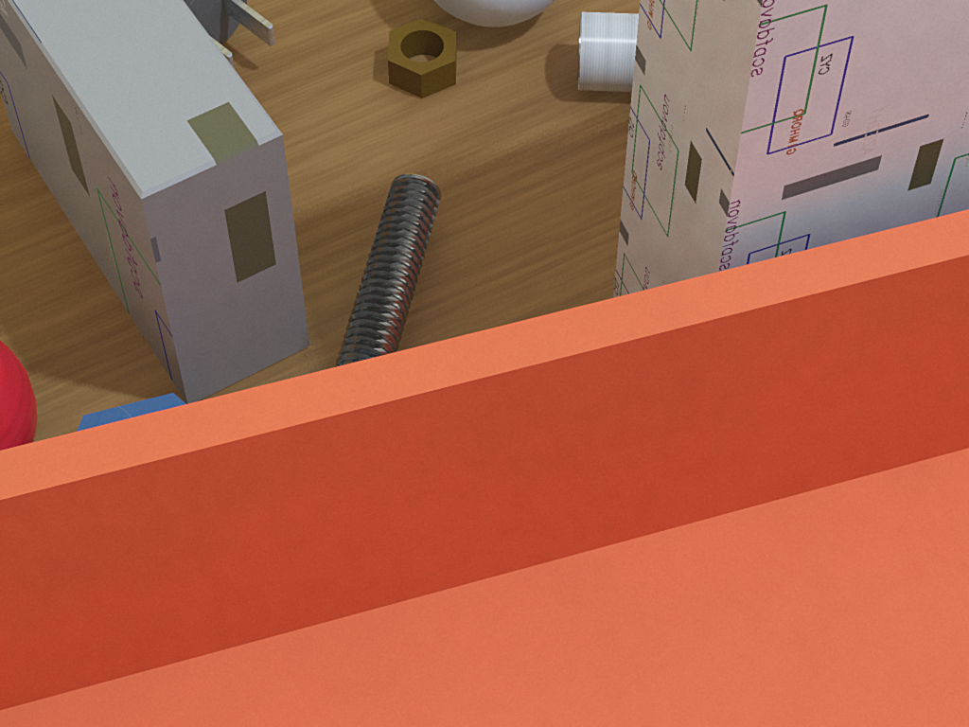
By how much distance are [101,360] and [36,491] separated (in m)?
0.108

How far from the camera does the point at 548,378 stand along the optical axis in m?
0.339

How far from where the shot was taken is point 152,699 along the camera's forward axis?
0.378 m

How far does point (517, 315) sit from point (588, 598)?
0.073m

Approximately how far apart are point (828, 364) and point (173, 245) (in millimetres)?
126

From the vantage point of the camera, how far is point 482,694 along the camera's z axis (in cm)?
37.8

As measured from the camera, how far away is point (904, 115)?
0.339 m

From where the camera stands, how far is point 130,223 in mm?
382

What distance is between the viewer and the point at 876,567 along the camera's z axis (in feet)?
1.293

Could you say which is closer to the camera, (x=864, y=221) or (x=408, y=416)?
(x=408, y=416)

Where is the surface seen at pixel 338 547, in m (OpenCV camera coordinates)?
(-0.027, 0.034, 0.365)

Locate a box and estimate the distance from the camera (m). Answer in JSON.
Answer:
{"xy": [162, 178], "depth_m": 0.363}

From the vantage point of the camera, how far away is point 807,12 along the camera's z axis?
0.307m

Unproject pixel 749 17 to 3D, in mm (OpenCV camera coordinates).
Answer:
(41, -54, 307)

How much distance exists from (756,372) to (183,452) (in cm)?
10.6

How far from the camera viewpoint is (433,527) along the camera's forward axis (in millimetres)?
370

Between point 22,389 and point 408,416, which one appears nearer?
point 408,416
